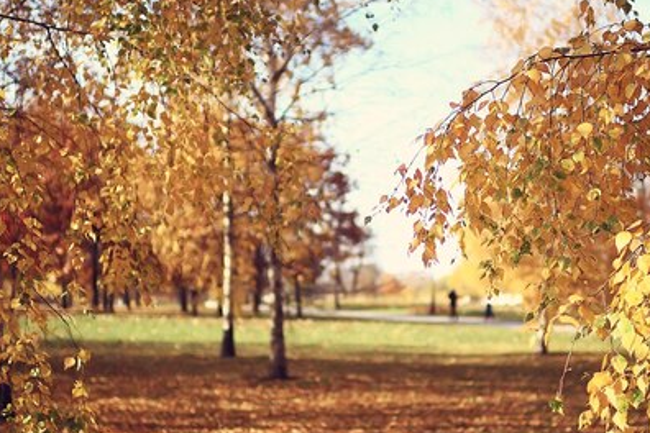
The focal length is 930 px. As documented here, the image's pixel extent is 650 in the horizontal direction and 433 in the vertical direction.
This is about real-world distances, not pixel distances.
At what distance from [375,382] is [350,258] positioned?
2884 cm

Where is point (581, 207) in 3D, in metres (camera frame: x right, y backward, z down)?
(1.20, -4.28, -0.04)

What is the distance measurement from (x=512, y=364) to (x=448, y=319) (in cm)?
2338

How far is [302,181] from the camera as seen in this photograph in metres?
7.11

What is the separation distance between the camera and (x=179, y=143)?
225 inches

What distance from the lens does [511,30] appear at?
18.6 metres

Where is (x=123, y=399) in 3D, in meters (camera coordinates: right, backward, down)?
(-2.87, -13.41, 2.62)

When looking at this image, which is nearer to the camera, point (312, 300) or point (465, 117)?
point (465, 117)

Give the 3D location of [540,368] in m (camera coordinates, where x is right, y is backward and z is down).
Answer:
(4.48, -19.04, 3.15)

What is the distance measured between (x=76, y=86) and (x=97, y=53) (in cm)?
57

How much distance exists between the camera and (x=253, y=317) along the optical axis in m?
41.1

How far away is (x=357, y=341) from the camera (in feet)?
89.8

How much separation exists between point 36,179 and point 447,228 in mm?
1872

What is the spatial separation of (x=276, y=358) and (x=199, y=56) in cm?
1096

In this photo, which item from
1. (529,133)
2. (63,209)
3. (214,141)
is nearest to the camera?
(529,133)

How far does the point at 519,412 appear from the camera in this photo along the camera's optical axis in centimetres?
1285

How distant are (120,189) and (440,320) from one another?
36.8m

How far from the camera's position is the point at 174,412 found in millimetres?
12407

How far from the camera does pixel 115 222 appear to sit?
208 inches

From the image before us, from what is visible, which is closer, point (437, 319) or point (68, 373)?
point (68, 373)

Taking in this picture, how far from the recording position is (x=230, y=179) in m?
5.94

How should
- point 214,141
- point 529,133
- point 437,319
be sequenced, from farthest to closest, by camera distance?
point 437,319 > point 214,141 > point 529,133
